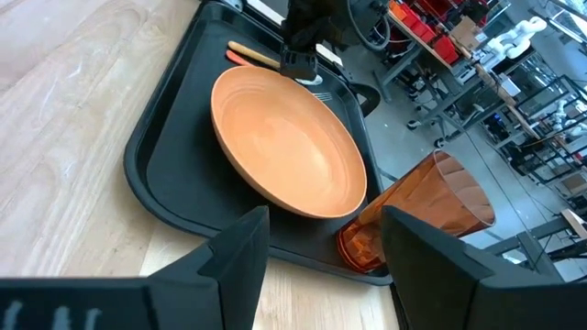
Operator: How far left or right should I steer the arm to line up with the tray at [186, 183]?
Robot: Best guess: 4 inches left.
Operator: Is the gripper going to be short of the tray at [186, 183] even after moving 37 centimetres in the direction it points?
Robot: No
